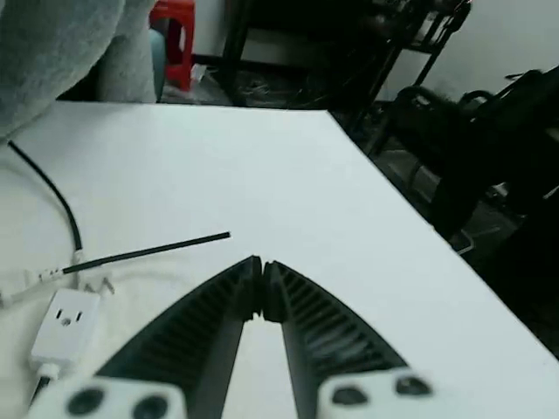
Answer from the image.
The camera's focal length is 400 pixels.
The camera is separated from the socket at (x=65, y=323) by 25.8 cm.
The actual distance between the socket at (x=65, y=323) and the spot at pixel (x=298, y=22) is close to 184.0 cm.
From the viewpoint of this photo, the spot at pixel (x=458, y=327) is 38.6 cm away.
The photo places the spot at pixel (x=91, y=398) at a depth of 7.2 cm.
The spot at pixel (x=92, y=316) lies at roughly 27.1 cm from the camera.
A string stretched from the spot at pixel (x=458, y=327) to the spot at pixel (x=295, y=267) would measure 16.9 cm.
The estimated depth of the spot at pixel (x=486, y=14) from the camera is 192.9 cm.
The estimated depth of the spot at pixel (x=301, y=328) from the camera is 9.7 cm.
